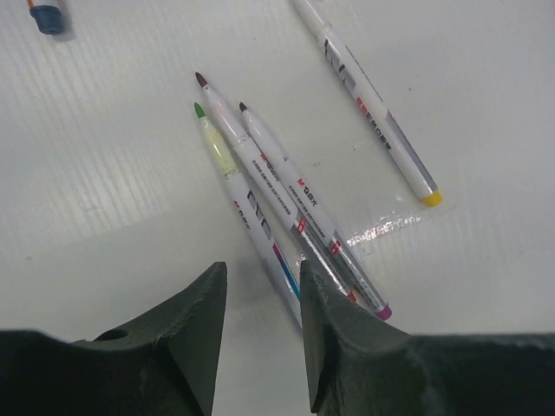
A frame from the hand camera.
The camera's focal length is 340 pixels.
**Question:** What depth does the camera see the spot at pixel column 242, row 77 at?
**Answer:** 154 millimetres

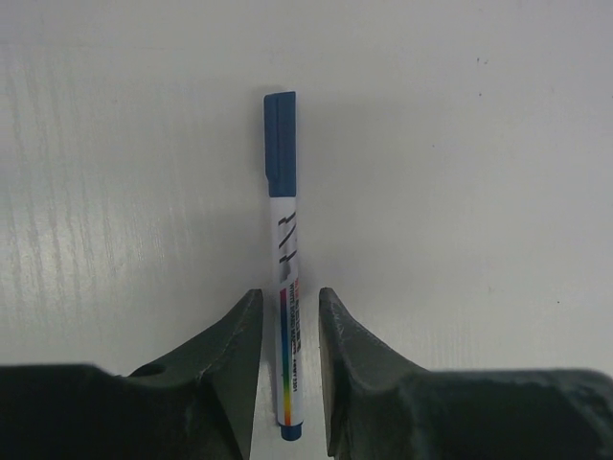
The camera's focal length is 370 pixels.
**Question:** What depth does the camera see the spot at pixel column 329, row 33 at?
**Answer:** 154 millimetres

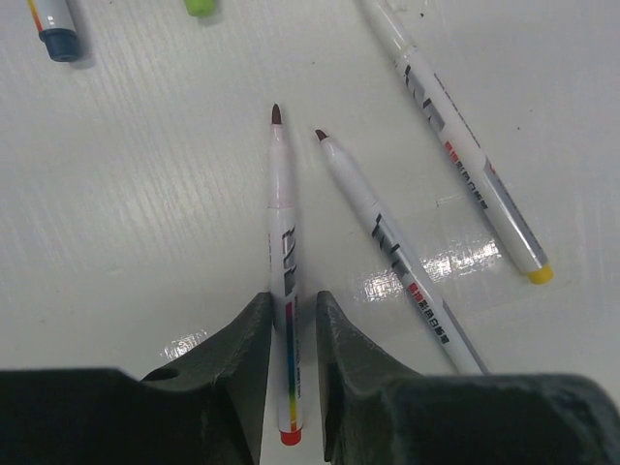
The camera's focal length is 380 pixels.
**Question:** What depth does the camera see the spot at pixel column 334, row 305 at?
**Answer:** 126 millimetres

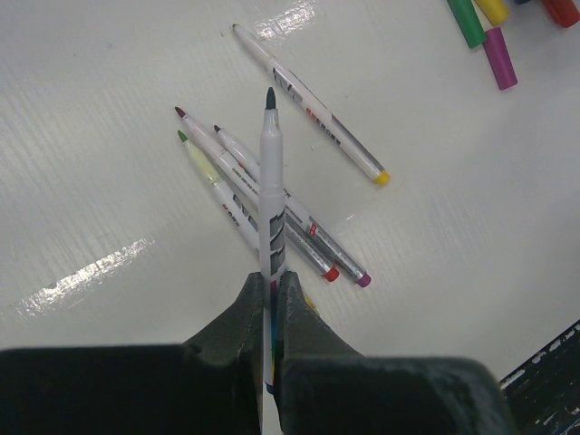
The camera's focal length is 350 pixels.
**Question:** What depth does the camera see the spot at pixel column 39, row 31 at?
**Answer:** 177 millimetres

